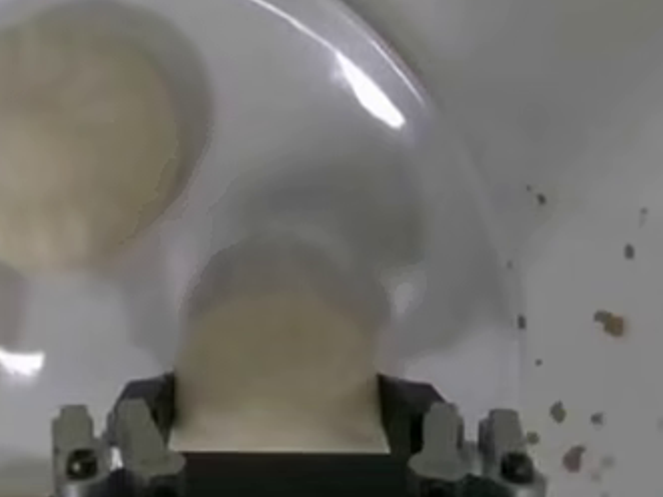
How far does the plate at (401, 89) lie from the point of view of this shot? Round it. I'd estimate 23 cm.
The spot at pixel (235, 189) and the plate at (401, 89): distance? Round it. 7 cm
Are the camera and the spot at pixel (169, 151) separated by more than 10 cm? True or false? True.
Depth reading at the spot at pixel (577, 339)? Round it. I'd say 28 cm.
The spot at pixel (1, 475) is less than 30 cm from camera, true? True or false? True.
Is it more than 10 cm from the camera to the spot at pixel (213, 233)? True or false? True.
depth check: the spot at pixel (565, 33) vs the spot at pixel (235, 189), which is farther The spot at pixel (565, 33), I'd say.
